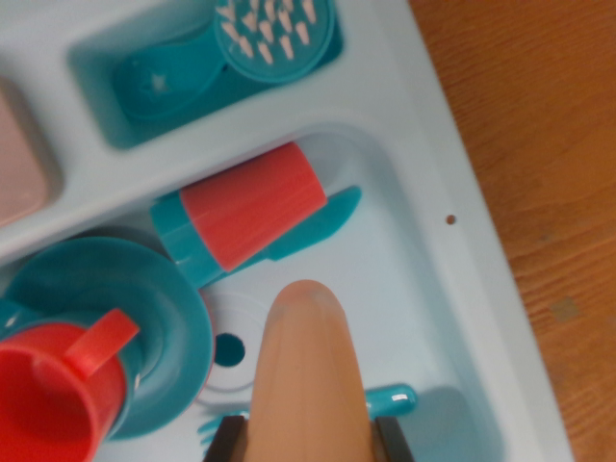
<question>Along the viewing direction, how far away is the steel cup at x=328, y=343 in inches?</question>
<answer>No steel cup visible.</answer>
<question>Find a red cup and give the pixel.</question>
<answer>x=58, y=395</answer>
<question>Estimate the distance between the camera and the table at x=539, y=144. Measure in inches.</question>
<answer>Around 12 inches.</answer>
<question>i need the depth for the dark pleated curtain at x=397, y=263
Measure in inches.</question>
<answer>Not in frame.</answer>
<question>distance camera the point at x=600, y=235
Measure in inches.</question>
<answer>Around 13 inches.</answer>
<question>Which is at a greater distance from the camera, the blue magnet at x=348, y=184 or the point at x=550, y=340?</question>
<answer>No blue magnet in this image.</answer>
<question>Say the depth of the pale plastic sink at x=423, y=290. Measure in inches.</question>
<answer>Around 10 inches.</answer>
